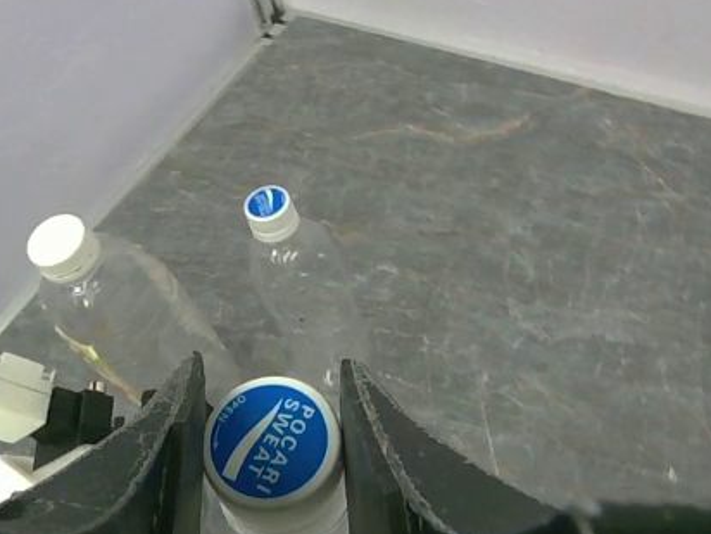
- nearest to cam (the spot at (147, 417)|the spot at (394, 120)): The spot at (147, 417)
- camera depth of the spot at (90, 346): 436 mm
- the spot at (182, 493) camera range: 78 mm
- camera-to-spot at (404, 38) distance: 804 mm
